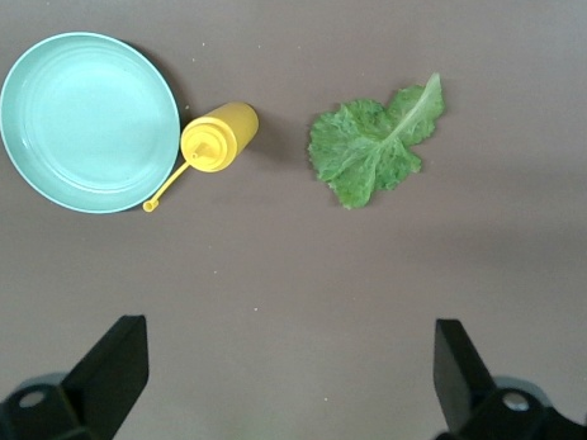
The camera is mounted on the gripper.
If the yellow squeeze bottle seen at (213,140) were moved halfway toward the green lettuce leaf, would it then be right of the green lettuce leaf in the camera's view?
no

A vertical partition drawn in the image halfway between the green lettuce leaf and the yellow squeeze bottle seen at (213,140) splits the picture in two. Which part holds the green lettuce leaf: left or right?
right

